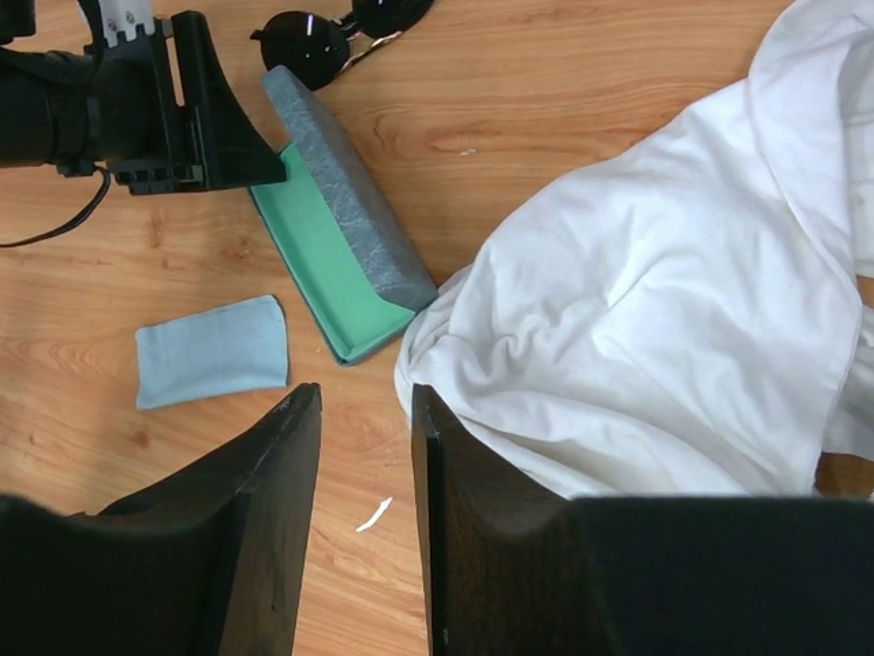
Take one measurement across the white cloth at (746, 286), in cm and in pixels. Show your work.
Real size ≈ 17.7 cm
Endpoints: (641, 143), (862, 442)
Apparent size = √((862 − 641)² + (442 − 143)²) = 372 px
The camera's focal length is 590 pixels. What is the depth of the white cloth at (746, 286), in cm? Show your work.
Distance = focal length × real size ÷ apparent size = 590 × 17.7 ÷ 372 = 28.1 cm
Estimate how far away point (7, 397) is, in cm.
53.7
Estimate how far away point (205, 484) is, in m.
0.084
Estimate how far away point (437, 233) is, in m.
0.383
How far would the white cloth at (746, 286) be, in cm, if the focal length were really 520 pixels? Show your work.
Distance = focal length × real size ÷ apparent size = 520 × 17.7 ÷ 372 = 24.7 cm
